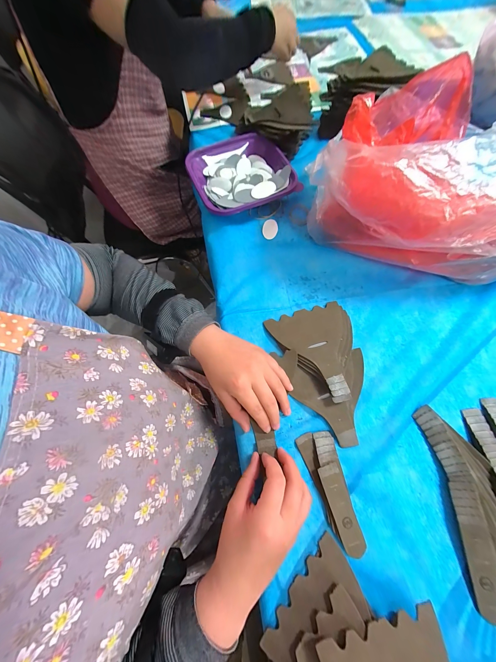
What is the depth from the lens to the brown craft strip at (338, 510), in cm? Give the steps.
Opposite edges: (326, 464), (358, 558)
Real size parallel to the image plane ≈ 11.9 cm
Size in pixels = sqrt((358 - 326)^2 + (558 - 464)^2) = 99 px
Focal length ≈ 230 px
Depth = focal length * real size / size in pixels = 230 * 11.9 / 99 = 27.6 cm
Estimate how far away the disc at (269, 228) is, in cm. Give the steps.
Opposite edges: (270, 218), (270, 240)
Real size parallel to the image plane ≈ 4.1 cm
Size in pixels = 240 - 218 = 22 px
Depth = focal length * real size / size in pixels = 230 * 4.1 / 22 = 42.9 cm
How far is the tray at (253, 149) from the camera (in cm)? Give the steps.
Opposite edges: (196, 191), (287, 159)
Real size parallel to the image plane ≈ 19.3 cm
Size in pixels = sqrt((287 - 196)^2 + (191 - 159)^2) = 96 px
Depth = focal length * real size / size in pixels = 230 * 19.3 / 96 = 46.2 cm
